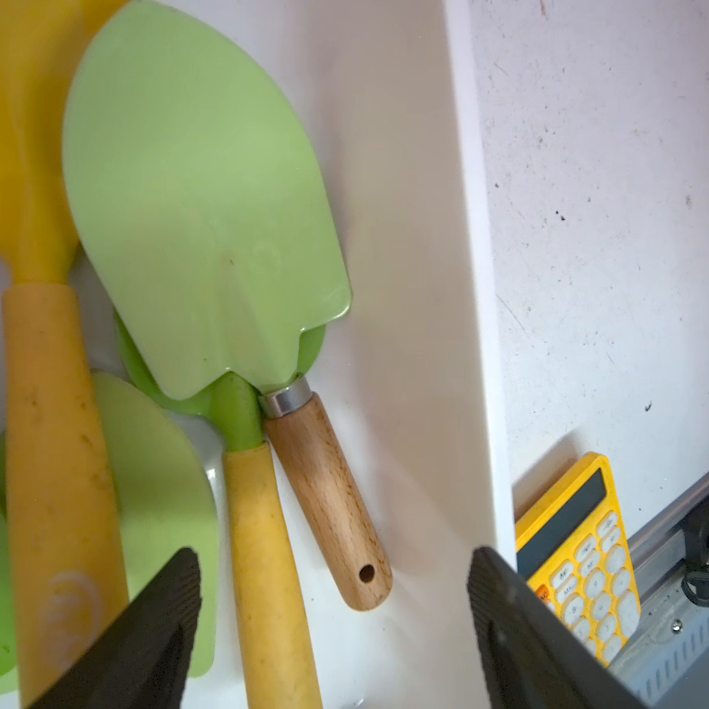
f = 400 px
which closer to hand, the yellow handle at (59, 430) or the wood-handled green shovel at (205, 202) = yellow handle
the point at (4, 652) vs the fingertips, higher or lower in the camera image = lower
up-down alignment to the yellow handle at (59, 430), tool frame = up: 2.8 cm
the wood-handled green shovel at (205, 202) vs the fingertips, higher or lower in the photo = higher
